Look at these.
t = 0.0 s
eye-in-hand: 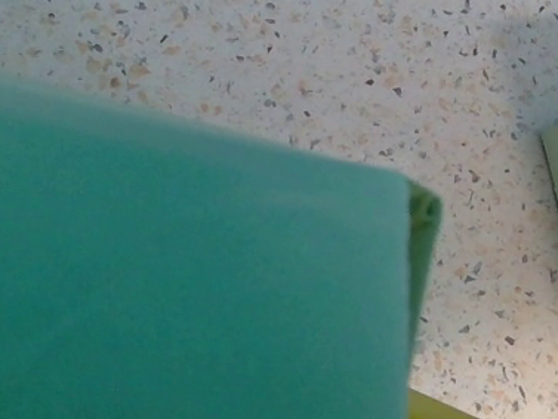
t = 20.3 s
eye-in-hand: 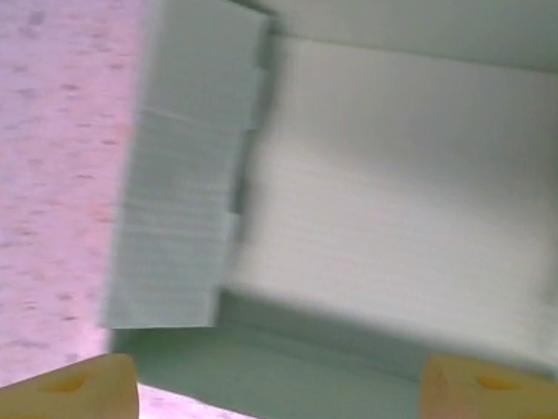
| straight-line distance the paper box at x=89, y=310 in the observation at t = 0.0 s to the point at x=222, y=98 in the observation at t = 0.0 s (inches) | 3.6 |
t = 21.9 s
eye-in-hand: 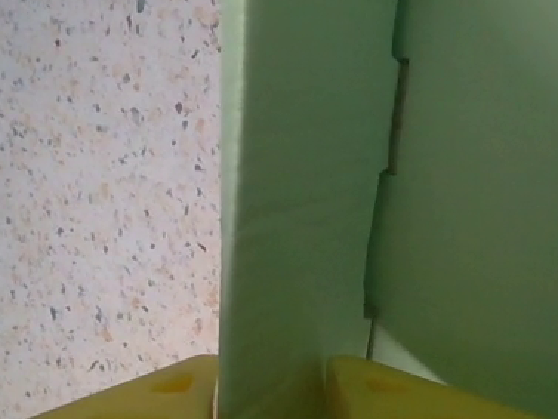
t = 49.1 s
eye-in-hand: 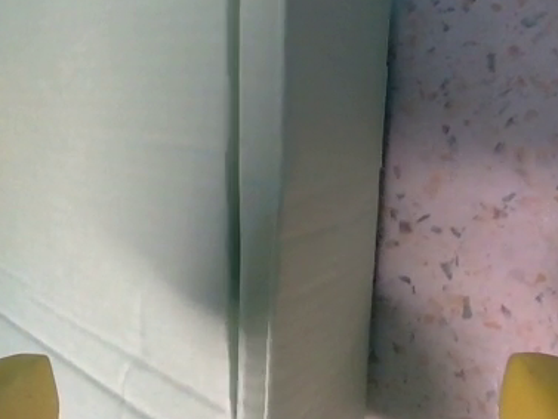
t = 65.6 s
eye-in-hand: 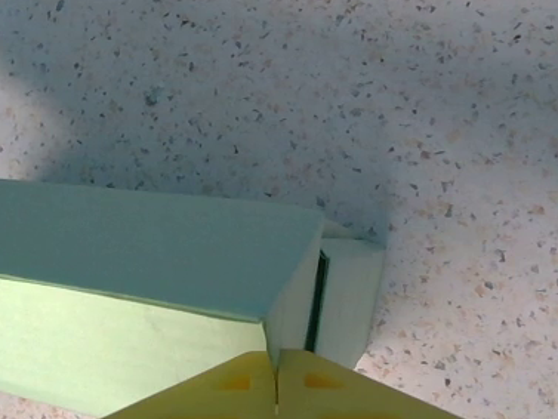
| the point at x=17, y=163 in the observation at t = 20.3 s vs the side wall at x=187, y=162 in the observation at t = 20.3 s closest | side wall at x=187, y=162 in the observation at t = 20.3 s |
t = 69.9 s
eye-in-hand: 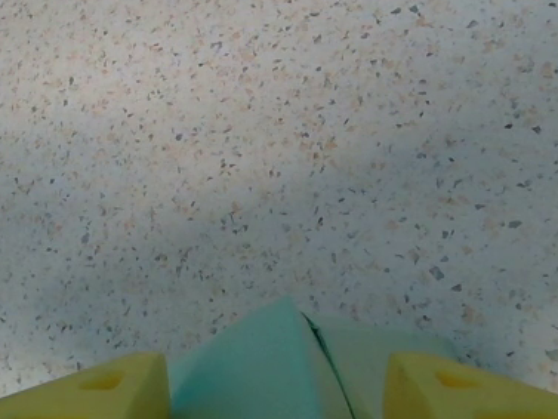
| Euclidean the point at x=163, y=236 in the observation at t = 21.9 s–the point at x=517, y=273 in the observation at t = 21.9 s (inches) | 3.4 |
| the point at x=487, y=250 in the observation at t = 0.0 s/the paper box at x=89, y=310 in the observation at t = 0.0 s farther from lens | point at x=487, y=250 in the observation at t = 0.0 s |
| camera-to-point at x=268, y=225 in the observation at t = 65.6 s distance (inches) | 4.4 |
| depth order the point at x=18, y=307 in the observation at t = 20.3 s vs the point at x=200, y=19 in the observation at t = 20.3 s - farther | point at x=18, y=307 in the observation at t = 20.3 s |
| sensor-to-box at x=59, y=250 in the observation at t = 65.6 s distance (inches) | 4.3 |
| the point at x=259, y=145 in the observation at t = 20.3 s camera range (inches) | 7.6 |
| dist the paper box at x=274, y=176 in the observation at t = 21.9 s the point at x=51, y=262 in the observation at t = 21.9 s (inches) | 5.4 |
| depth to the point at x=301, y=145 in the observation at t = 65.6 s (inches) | 8.5 |
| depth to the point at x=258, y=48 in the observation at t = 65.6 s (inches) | 8.7 |
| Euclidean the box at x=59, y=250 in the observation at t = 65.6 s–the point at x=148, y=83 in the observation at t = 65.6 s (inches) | 5.4 |
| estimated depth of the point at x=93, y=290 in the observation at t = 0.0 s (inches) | 2.5 |
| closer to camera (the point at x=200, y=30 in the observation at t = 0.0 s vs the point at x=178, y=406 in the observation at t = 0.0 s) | point at x=178, y=406 in the observation at t = 0.0 s |
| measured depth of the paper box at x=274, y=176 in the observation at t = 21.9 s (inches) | 2.9 |
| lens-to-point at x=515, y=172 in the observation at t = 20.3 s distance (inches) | 6.9 |
